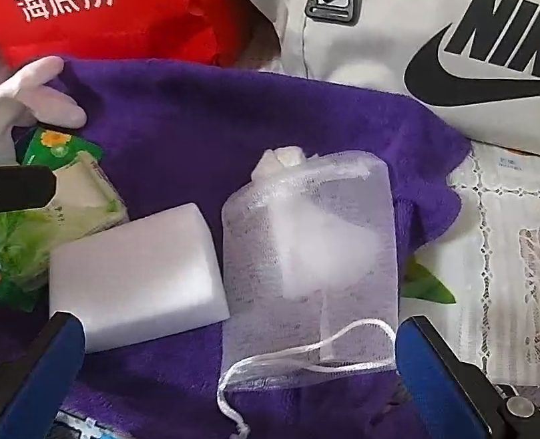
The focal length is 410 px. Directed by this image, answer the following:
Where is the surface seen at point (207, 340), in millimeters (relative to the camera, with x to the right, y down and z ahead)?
(-28, 56, 183)

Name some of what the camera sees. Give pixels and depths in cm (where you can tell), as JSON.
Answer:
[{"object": "white glove", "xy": [11, 111], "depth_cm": 24.3}, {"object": "pale green tissue pack", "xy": [57, 211]}, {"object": "purple towel", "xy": [231, 124], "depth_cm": 26.2}, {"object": "white sponge block", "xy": [137, 278], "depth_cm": 17.1}, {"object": "mesh pouch", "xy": [311, 258]}, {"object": "grey Nike bag", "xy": [498, 17], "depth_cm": 17.8}]

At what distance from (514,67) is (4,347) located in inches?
11.80

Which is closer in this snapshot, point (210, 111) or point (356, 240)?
point (356, 240)

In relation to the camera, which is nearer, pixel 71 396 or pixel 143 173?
pixel 71 396

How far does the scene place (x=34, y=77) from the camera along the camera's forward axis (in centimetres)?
25.3

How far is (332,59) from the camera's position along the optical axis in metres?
0.231

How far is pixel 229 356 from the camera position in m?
0.171

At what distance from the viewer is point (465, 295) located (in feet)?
0.623

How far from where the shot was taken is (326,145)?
0.783ft

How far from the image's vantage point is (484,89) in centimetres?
20.3

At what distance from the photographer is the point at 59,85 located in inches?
11.41

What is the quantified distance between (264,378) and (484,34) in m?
0.204

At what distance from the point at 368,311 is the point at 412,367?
2.12 inches

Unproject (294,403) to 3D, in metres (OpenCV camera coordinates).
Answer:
(0.011, 0.077, 0.162)

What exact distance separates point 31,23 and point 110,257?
0.238m

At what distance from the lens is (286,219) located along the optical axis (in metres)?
0.199

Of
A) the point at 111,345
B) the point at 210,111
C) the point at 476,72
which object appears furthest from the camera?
the point at 210,111
